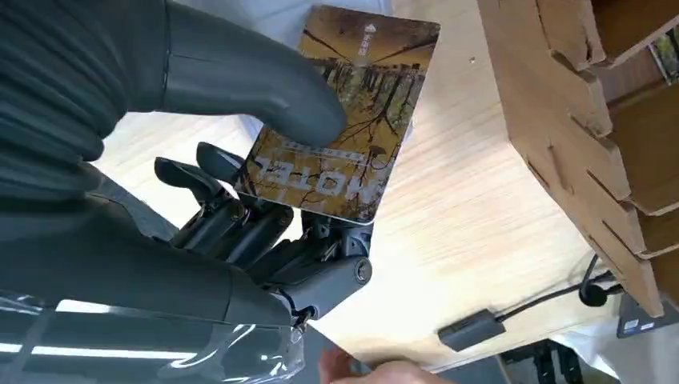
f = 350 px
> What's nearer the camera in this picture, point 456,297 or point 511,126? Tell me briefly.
Of point 456,297 and point 511,126, the lower depth value goes to point 511,126.
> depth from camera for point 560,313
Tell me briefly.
The distance between the lens and point 560,313 is 48.0 centimetres.
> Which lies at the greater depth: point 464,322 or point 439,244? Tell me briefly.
Comparing how far point 464,322 and point 439,244 are from the camera, the farther is point 464,322.
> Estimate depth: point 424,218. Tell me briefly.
Point 424,218 is at a depth of 29.6 centimetres.
